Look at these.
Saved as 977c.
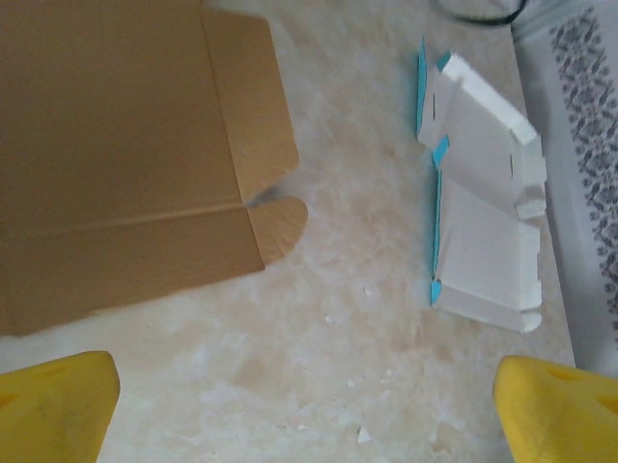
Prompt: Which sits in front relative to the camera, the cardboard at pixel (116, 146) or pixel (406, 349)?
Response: cardboard at pixel (116, 146)

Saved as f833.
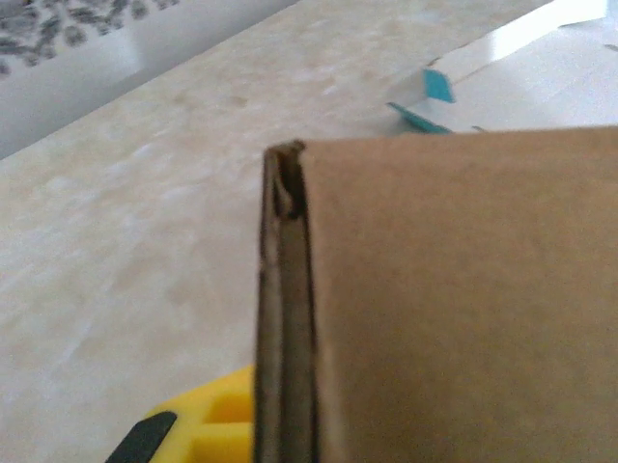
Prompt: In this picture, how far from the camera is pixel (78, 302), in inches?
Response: 7.7

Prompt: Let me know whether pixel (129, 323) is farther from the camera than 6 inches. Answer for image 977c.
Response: Yes

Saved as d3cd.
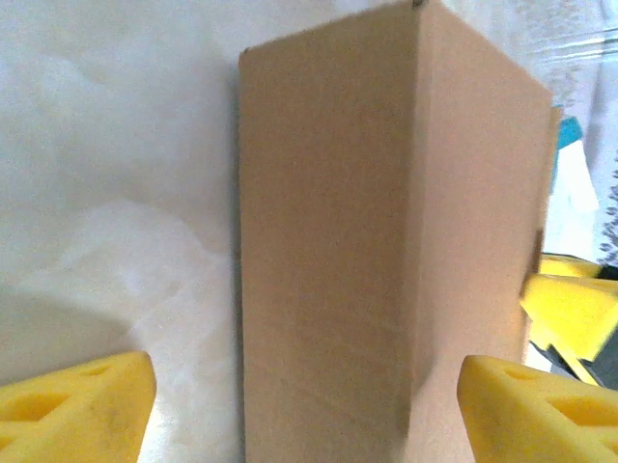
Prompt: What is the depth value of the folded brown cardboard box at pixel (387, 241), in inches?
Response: 3.1

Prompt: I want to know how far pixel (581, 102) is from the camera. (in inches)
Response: 19.9

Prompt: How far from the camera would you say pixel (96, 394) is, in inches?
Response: 2.8

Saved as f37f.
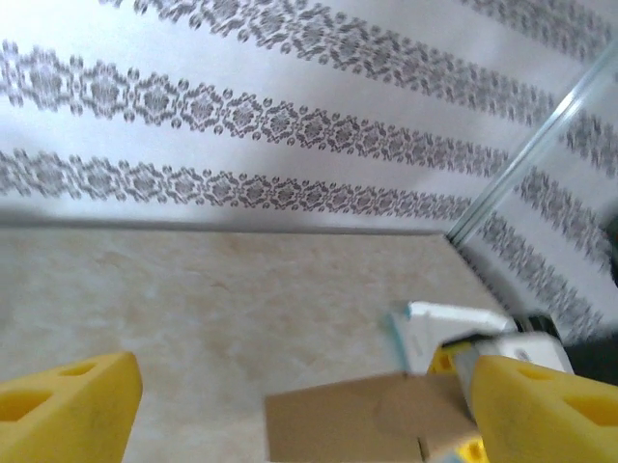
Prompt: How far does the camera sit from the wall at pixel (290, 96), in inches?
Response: 21.9

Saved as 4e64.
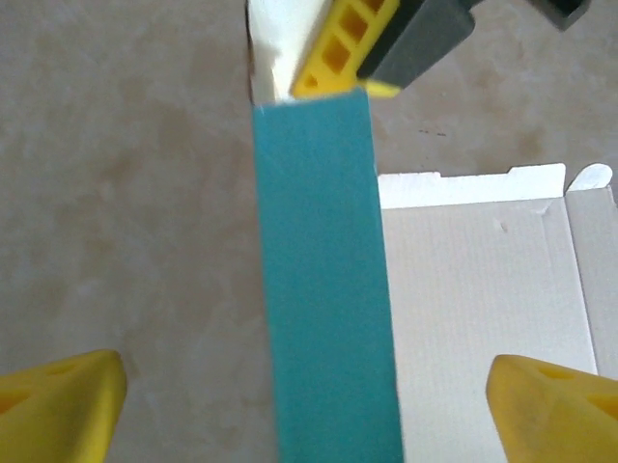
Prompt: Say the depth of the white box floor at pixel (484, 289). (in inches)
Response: 9.9

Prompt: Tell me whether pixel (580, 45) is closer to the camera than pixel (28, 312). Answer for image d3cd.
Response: No

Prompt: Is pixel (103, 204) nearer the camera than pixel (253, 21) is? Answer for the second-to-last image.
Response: No

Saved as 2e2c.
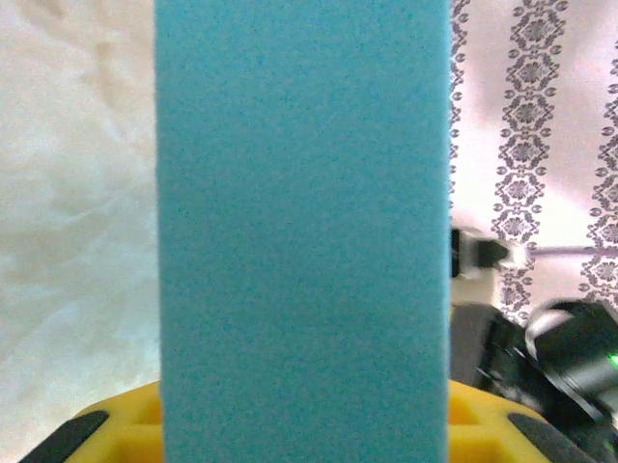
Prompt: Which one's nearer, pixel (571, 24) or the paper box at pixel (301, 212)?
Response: paper box at pixel (301, 212)

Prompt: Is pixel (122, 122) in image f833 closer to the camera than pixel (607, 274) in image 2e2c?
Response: Yes

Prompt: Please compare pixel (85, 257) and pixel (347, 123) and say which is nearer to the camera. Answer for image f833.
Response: pixel (85, 257)

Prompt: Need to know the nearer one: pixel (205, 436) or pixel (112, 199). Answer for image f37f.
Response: pixel (205, 436)

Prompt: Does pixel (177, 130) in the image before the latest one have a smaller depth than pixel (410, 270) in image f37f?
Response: Yes

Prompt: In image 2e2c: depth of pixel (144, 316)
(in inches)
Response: 6.2

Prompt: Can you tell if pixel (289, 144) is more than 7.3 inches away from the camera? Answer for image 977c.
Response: Yes

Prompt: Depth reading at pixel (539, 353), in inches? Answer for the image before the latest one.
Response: 9.2

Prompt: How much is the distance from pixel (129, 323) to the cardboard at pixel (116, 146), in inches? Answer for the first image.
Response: 4.2

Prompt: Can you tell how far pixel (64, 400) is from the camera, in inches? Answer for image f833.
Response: 6.5

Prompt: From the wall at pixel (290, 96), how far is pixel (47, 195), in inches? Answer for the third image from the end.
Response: 14.5

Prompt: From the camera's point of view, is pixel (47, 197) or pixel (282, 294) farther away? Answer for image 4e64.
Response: pixel (47, 197)

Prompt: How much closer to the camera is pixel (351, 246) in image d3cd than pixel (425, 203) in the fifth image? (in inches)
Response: 7.6

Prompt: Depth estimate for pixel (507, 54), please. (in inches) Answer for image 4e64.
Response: 12.7

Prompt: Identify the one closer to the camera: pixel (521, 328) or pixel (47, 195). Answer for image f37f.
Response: pixel (521, 328)

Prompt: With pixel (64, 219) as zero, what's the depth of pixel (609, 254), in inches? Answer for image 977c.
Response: 15.8

